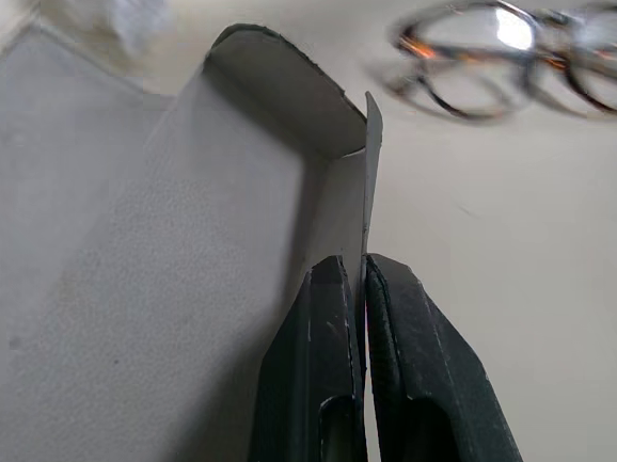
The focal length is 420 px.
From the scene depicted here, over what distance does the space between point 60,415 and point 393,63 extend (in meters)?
0.169

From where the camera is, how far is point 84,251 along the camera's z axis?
0.314 feet

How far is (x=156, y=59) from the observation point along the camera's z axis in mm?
161

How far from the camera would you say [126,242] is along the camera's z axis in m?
0.099

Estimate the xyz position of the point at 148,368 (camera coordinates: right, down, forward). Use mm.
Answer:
(-32, 28, 85)

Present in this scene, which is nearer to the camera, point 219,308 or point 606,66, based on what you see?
point 219,308

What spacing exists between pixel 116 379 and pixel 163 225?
0.124ft

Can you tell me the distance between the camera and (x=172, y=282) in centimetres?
9.6

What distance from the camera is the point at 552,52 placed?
0.640 ft

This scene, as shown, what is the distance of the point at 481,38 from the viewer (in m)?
0.197

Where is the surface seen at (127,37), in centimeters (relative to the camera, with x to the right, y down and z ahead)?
(-6.7, -7.1, 15.5)

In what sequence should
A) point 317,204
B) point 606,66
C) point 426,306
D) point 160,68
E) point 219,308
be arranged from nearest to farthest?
point 426,306 → point 219,308 → point 317,204 → point 160,68 → point 606,66

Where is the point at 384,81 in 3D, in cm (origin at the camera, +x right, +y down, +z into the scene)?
(3.1, -6.1, 17.0)

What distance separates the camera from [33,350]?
0.081 metres

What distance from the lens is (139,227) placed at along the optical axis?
0.102 meters

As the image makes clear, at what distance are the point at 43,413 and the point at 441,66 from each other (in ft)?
0.603

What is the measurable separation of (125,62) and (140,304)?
0.110 m

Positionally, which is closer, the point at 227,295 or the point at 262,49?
the point at 227,295

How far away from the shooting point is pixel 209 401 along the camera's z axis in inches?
3.45

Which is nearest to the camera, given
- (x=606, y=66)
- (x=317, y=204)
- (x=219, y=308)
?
(x=219, y=308)

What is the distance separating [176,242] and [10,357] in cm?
4.0

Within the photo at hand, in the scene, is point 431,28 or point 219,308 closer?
point 219,308
